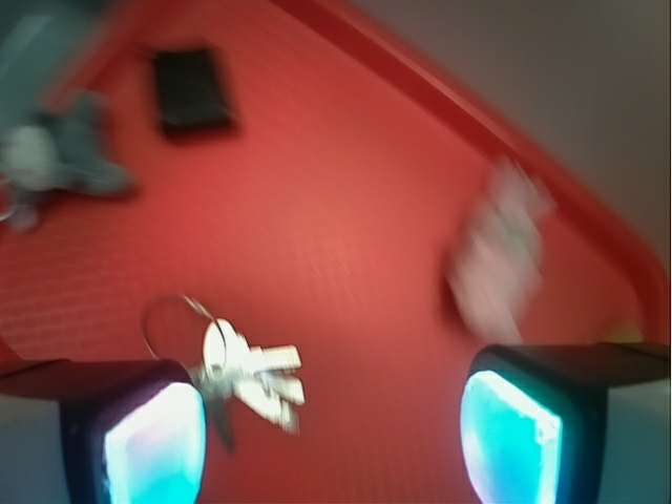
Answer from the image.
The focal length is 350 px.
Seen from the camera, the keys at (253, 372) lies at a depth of 7.7 inches.
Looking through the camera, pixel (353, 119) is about 8.5 inches away.
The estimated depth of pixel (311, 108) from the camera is 8.4 inches.
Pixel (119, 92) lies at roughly 7.8 inches from the camera.
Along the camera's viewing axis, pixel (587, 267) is 9.0 inches out.
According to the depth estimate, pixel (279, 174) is 8.2 inches from the camera.
